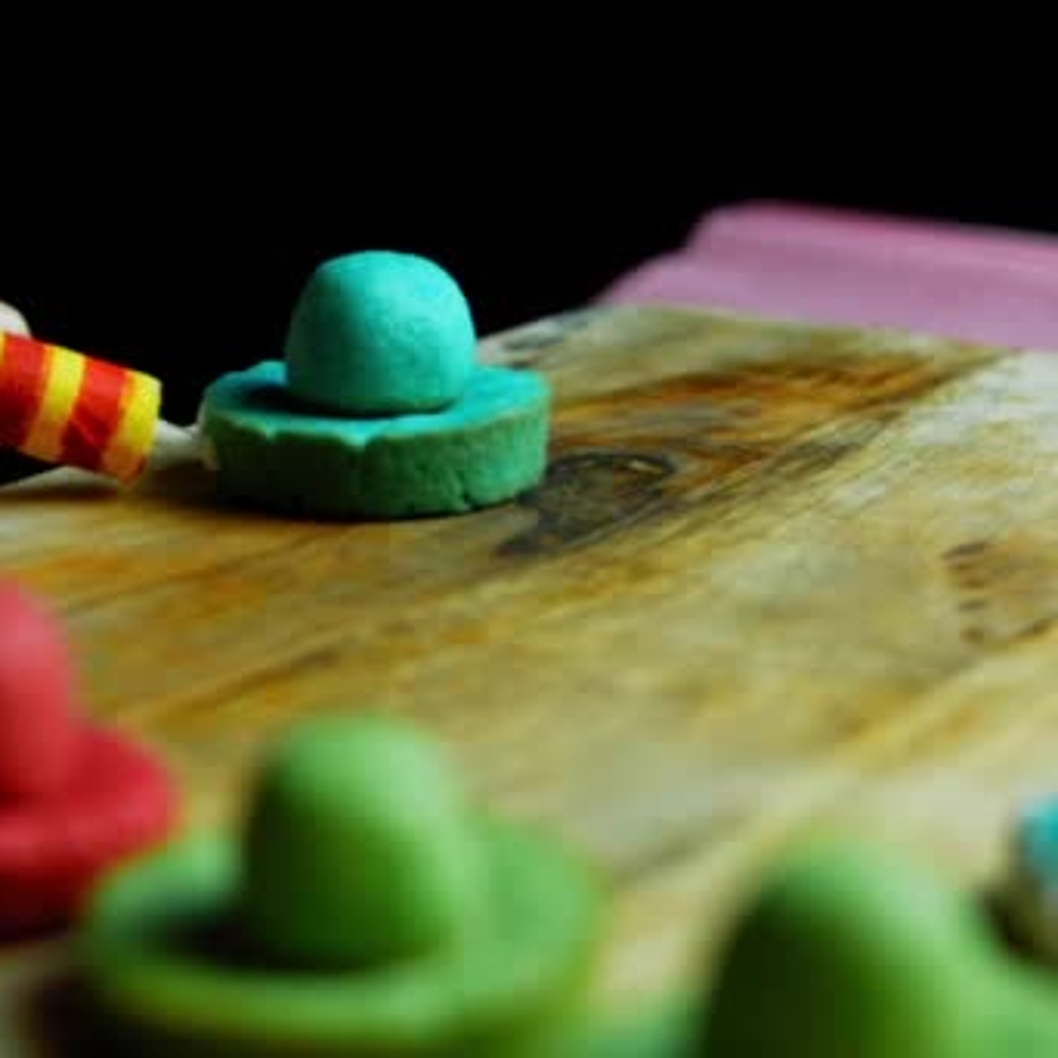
The teal sombrero cookie located at [378, 403] is approximately 5.5 cm in width.
